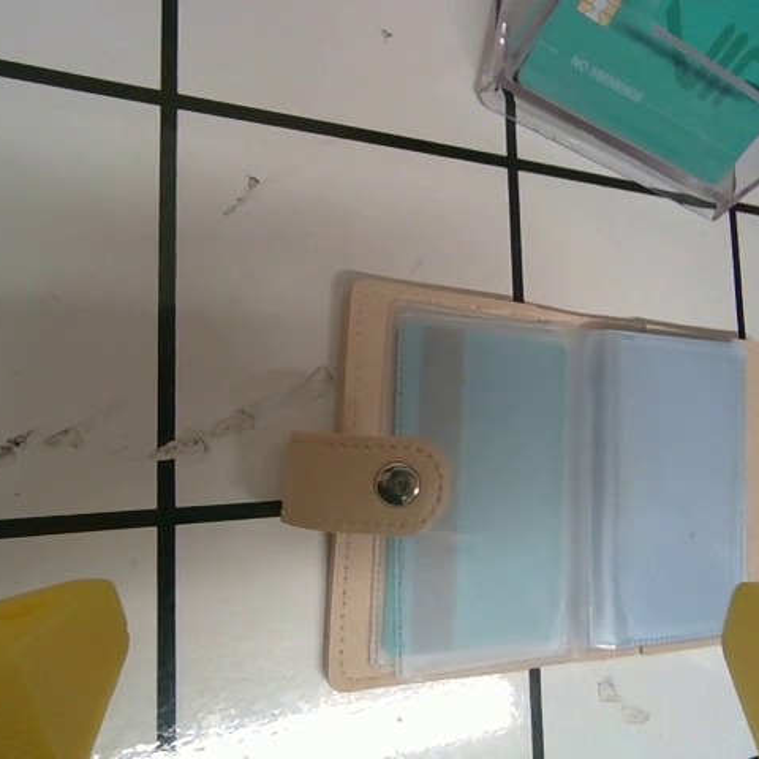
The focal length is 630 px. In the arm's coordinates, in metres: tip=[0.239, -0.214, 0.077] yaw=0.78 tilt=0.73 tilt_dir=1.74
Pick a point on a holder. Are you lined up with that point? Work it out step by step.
Holder: at (546, 490)
Going straight down, the gripper lands at: (297, 551)
Offset right in the picture ≈ 0.070 m
Offset up in the picture ≈ 0.012 m
Picture right, in the arm's axes = (cos(yaw), sin(yaw)) = (cos(0.78), sin(0.78)) = (0.711, 0.703)
Picture up, in the arm's axes = (-sin(yaw), cos(yaw)) = (-0.703, 0.711)
Move = offset right · picture right + offset up · picture up = 0.070 · (0.711, 0.703) + 0.012 · (-0.703, 0.711) = (0.041, 0.058) m
New position = tip + move = (0.239, -0.214) + (0.041, 0.058) = (0.280, -0.156) m
Length of the move = √(0.041² + 0.058²) = 0.071 m
Lined up (within 0.02 m)? 0.071 ≥ 0.02, so no
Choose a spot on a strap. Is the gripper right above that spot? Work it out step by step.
Strap: at (369, 483)
Going straight down, the gripper lands at: (297, 551)
Offset right in the picture ≈ 0.008 m
Offset up in the picture ≈ 0.017 m
Picture right, in the arm's axes = (cos(yaw), sin(yaw)) = (cos(0.78), sin(0.78)) = (0.711, 0.703)
Picture up, in the arm's axes = (-sin(yaw), cos(yaw)) = (-0.703, 0.711)
Move = offset right · picture right + offset up · picture up = 0.008 · (0.711, 0.703) + 0.017 · (-0.703, 0.711) = (-0.006, 0.018) m
New position = tip + move = (0.239, -0.214) + (-0.006, 0.018) = (0.233, -0.196) m
Length of the move = √((-0.006)² + 0.018²) = 0.019 m
Lined up (within 0.02 m)? 0.019 < 0.02, so yes
